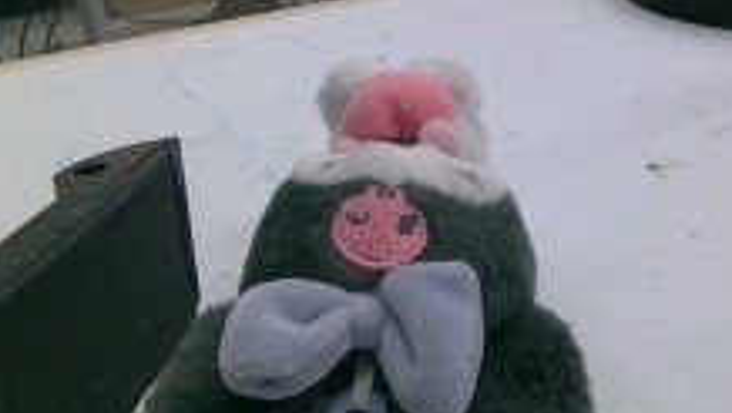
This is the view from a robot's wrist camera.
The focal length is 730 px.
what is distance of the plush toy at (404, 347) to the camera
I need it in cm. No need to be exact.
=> 13 centimetres
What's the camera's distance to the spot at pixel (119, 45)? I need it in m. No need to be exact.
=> 0.40 metres
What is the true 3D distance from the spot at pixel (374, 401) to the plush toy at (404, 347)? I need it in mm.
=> 15 millimetres
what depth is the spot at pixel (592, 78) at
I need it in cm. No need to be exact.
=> 33 centimetres
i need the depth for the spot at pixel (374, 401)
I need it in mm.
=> 140 millimetres
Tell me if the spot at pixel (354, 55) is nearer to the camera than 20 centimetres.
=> No
